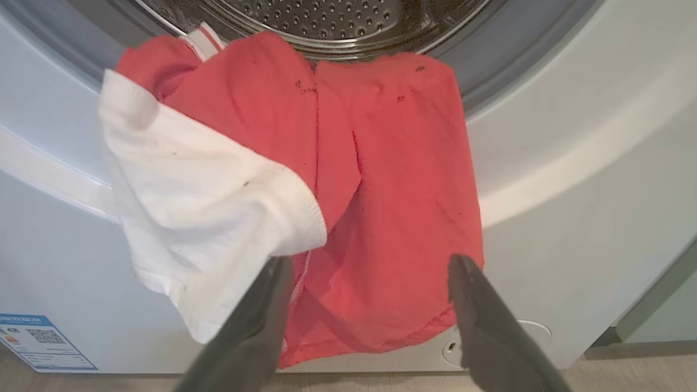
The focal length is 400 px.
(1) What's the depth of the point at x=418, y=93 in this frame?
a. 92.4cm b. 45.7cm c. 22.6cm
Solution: c
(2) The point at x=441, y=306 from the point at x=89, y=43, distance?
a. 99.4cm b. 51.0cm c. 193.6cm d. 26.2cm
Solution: d
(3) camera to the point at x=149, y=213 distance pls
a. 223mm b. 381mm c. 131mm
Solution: a
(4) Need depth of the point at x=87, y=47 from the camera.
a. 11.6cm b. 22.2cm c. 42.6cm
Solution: b
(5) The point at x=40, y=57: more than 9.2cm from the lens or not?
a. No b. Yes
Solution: b
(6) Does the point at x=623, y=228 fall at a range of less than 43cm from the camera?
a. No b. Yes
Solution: b
